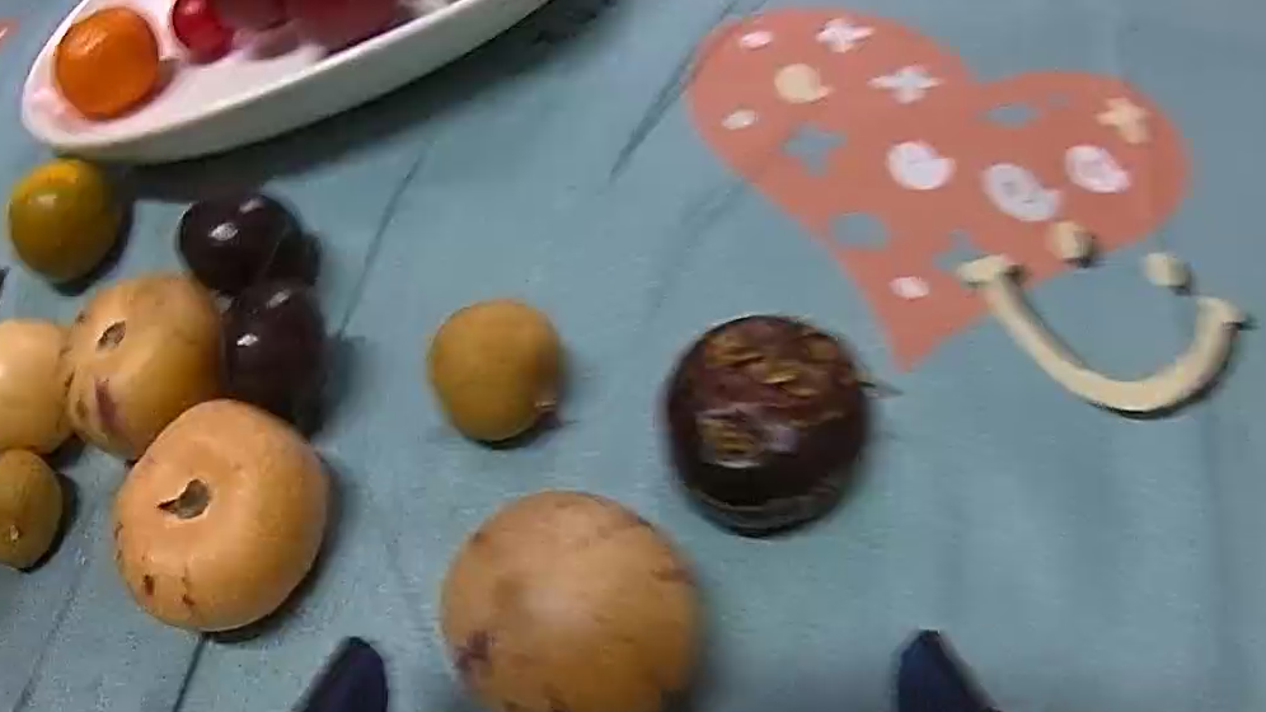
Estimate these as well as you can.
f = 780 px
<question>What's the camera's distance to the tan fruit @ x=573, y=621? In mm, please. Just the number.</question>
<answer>108</answer>
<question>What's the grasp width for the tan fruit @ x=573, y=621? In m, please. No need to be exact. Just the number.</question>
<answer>0.04</answer>
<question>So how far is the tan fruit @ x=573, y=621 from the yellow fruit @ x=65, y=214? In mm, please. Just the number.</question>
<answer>198</answer>
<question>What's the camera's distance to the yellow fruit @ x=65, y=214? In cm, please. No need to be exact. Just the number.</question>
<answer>18</answer>
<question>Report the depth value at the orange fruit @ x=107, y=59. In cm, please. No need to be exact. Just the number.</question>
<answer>21</answer>
